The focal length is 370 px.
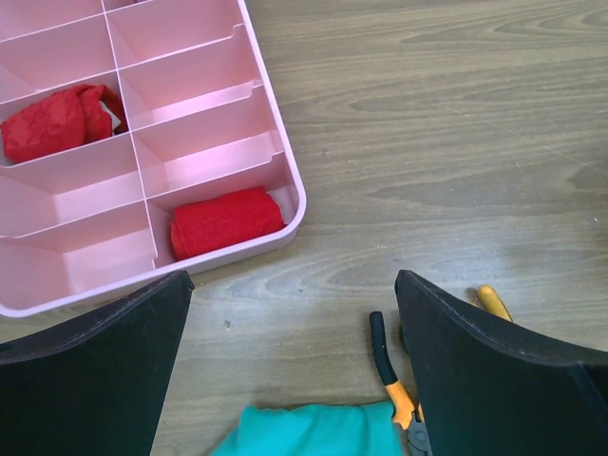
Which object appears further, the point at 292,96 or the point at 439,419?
the point at 292,96

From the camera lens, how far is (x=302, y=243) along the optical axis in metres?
0.34

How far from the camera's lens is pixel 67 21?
36.0 cm

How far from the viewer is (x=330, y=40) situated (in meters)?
0.39

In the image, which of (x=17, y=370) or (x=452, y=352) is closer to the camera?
(x=17, y=370)

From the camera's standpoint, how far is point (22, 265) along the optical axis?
0.955 feet

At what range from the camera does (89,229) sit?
31.0 cm

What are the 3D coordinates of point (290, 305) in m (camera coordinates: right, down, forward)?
(-0.015, 0.065, 0.333)

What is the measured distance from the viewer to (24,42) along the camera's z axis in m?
0.33

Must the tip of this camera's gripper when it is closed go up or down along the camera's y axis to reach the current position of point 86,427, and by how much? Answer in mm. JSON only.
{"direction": "down", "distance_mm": 24}

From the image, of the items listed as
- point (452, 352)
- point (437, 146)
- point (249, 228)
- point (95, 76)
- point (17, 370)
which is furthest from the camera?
point (437, 146)

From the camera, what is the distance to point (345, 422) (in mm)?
289

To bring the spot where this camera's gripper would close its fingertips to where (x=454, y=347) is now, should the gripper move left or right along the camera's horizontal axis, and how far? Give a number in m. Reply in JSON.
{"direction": "right", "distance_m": 0.043}

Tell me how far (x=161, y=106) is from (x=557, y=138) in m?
0.39

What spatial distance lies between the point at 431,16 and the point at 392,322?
1.049 feet

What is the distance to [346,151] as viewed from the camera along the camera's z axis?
361 millimetres

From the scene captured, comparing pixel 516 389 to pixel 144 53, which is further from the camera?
pixel 144 53

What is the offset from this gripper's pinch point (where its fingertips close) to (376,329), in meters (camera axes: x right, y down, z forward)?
(0.065, 0.062, 0.162)

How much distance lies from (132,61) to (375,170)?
26.0cm

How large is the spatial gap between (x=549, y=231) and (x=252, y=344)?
0.952 feet

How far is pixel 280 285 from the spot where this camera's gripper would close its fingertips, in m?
0.19

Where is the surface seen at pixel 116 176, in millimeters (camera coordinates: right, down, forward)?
(-183, -54, 356)

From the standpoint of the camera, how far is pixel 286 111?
37.2 centimetres

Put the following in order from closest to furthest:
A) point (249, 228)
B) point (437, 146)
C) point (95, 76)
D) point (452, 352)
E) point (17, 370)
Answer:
point (17, 370), point (452, 352), point (249, 228), point (95, 76), point (437, 146)

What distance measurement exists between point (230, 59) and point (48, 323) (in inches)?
11.52

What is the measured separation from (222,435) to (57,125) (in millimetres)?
287

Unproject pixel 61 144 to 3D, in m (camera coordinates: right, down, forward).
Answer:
(-0.199, -0.071, 0.299)
